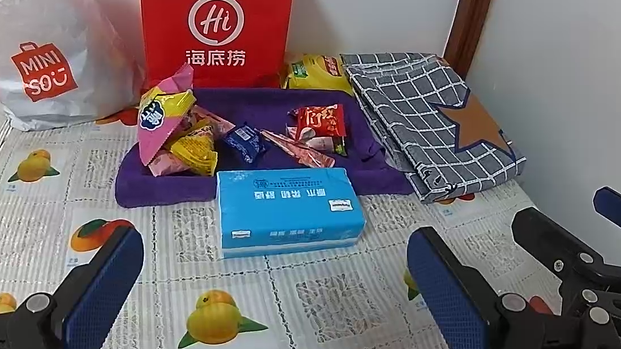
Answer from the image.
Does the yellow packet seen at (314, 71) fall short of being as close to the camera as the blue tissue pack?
yes
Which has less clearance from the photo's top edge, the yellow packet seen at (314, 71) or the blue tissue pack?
the yellow packet
